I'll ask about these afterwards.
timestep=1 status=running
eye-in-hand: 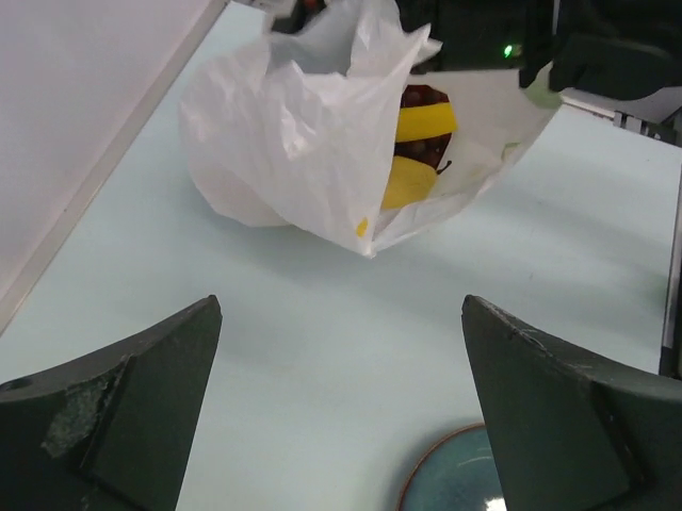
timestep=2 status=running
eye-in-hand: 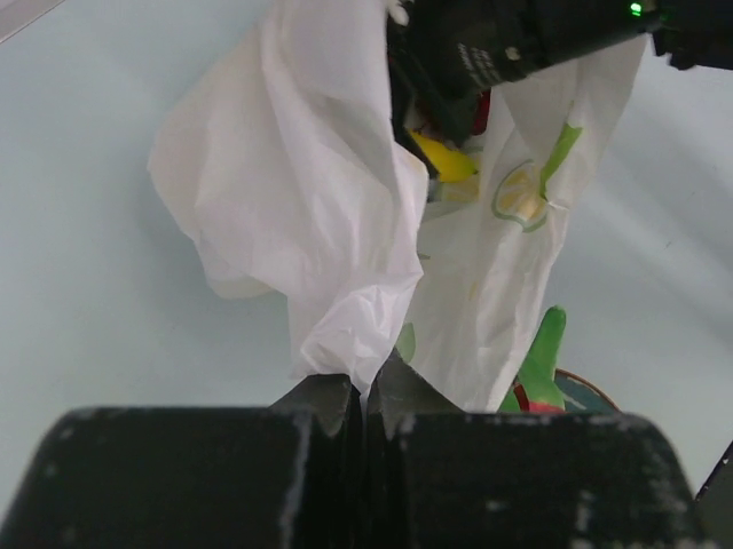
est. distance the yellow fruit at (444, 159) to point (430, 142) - 0.7 in.
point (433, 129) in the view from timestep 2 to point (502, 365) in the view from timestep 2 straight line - 5.5 in.
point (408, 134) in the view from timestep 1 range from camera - 19.5 in.
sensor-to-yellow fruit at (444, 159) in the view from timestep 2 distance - 10.7 in.
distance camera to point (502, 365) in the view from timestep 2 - 9.0 in.
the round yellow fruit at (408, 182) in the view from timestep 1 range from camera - 18.6 in.
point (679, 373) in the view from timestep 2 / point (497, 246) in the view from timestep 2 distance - 11.4 in.
